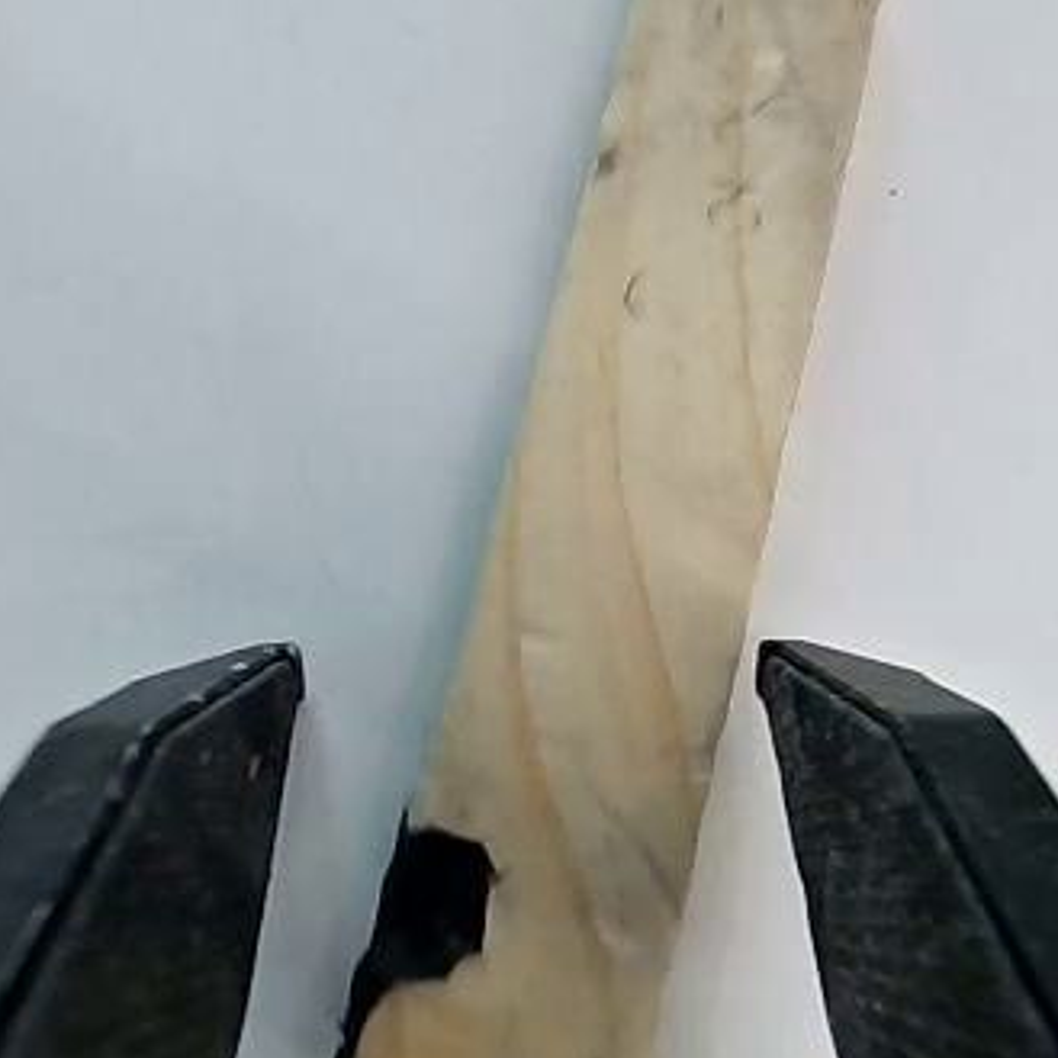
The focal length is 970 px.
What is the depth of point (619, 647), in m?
0.098
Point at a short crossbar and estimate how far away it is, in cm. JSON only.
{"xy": [673, 387], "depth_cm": 10.3}
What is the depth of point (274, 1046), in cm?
9.5
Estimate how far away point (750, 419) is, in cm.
10.4
